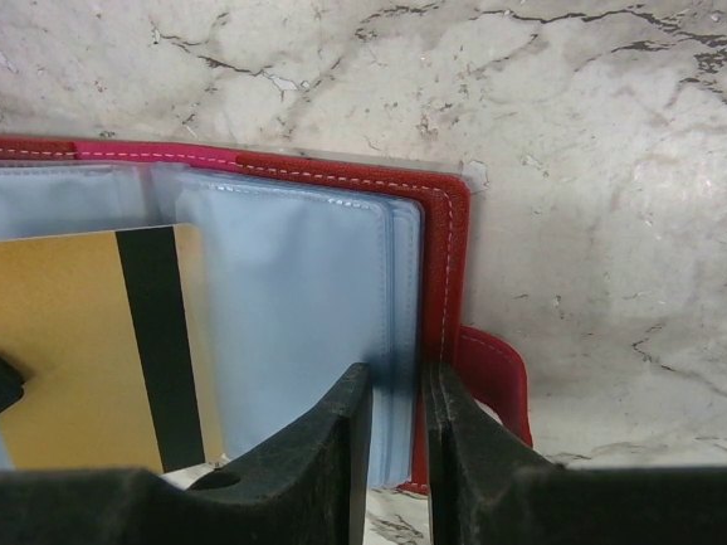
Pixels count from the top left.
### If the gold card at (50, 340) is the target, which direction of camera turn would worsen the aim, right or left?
Right.

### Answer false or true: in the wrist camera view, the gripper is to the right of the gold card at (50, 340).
True.

